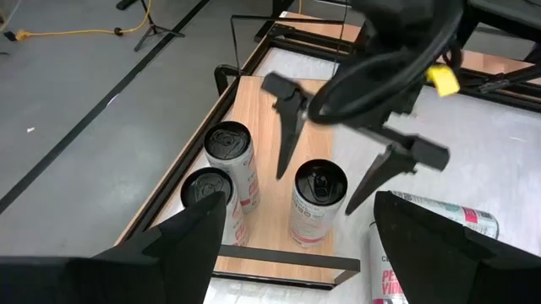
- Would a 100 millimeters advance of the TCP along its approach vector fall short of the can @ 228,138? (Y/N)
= Y
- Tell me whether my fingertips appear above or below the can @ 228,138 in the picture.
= below
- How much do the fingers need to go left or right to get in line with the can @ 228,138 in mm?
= left: 62
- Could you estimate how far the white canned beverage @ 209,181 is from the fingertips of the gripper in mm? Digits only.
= 192
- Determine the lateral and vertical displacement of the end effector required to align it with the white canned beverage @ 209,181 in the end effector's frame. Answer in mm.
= left: 77, then down: 68
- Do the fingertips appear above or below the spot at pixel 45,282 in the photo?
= above
